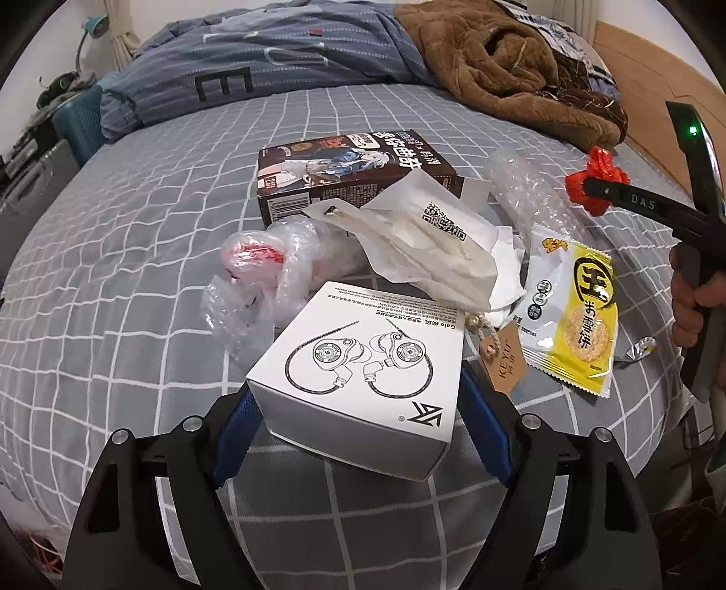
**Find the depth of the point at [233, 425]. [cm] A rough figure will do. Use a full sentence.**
The camera sees the point at [233, 425] at a depth of 7 centimeters.

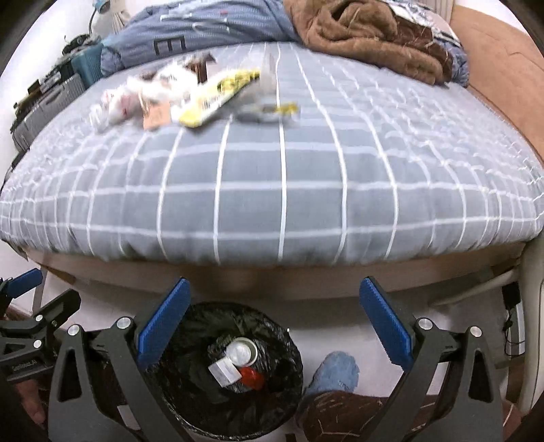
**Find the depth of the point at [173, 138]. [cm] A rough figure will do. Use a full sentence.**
The camera sees the point at [173, 138] at a depth of 18 centimeters.

